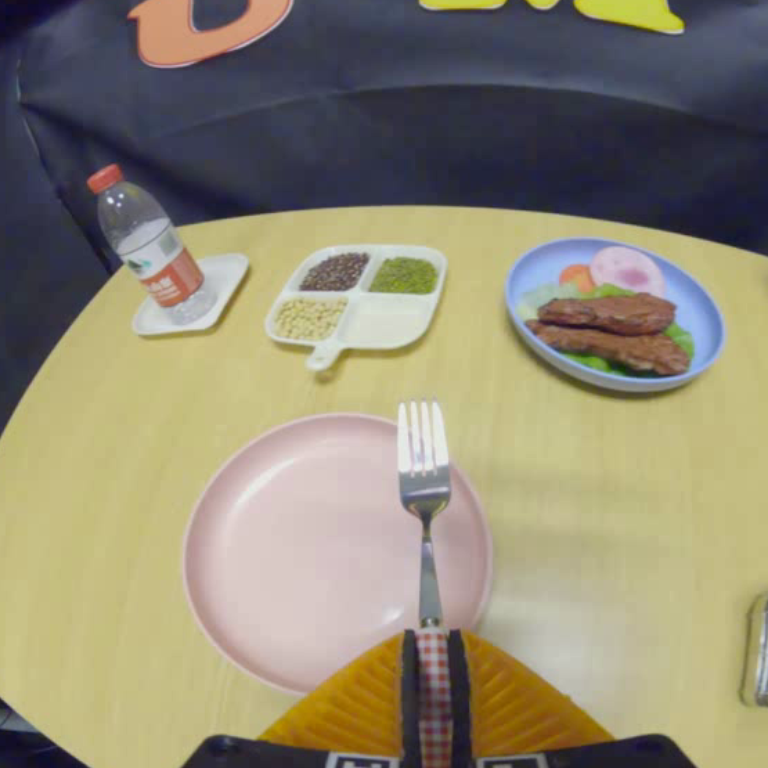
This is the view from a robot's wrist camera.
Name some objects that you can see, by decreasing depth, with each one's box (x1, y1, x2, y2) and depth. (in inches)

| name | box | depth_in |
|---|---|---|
| white divided tray | [266, 245, 447, 372] | 15.0 |
| blue plate | [505, 237, 725, 392] | 14.1 |
| cooked meat | [538, 293, 675, 336] | 12.9 |
| cooked meat | [529, 320, 691, 375] | 12.3 |
| plastic water bottle | [87, 165, 216, 325] | 11.4 |
| pink plate | [183, 414, 493, 692] | 11.0 |

